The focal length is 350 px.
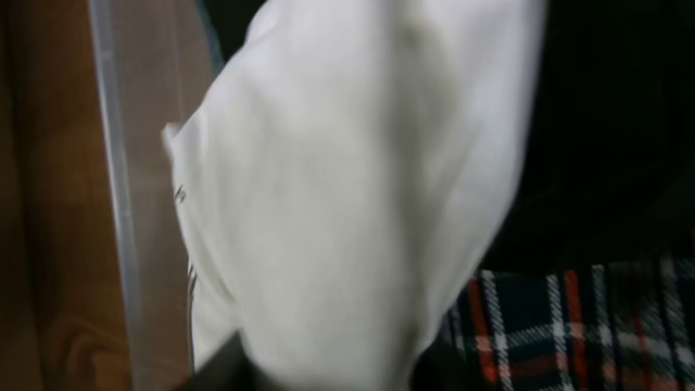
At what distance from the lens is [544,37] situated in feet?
0.305

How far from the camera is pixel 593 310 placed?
4.91 inches

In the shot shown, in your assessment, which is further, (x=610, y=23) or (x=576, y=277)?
(x=576, y=277)

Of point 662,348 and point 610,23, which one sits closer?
point 610,23

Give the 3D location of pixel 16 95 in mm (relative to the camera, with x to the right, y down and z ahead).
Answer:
(-564, -171, 602)

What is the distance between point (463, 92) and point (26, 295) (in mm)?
794

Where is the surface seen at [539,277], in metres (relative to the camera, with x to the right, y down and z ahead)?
(0.072, 0.031, 0.130)

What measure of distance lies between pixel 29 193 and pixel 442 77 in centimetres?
75.0

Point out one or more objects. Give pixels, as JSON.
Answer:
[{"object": "white garment", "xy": [358, 163]}, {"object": "bin wall", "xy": [114, 196]}]

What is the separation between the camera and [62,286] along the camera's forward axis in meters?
0.541

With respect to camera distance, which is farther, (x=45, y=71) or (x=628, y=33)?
(x=45, y=71)

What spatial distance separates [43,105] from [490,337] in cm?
69.5

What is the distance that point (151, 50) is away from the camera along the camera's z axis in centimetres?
19.4

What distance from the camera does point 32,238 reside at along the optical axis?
0.598 meters

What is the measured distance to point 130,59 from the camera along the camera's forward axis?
0.185 meters

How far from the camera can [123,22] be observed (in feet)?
0.601

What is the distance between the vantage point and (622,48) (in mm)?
89
